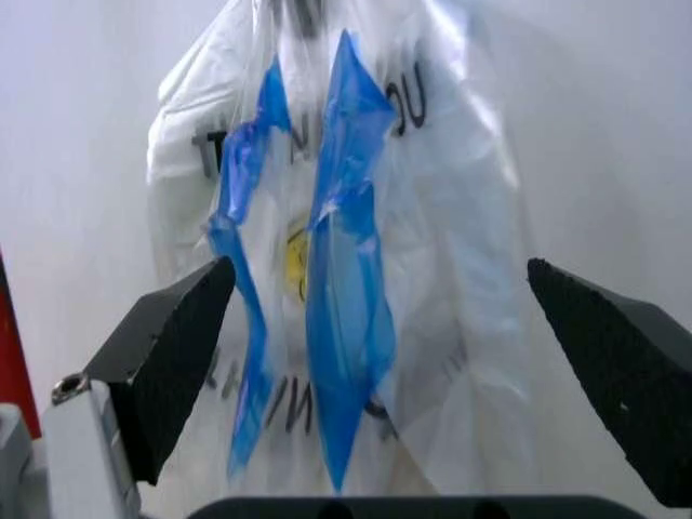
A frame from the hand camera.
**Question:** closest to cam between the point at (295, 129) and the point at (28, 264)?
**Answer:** point at (295, 129)

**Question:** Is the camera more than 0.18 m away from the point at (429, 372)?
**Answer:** yep

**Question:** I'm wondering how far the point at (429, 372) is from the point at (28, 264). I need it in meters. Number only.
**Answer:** 0.771

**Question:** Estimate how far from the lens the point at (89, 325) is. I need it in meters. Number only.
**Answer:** 0.588

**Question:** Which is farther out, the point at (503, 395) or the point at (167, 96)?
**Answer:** point at (167, 96)

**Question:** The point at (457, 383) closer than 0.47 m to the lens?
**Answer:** yep

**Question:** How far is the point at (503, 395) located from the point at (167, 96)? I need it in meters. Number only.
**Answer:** 0.335

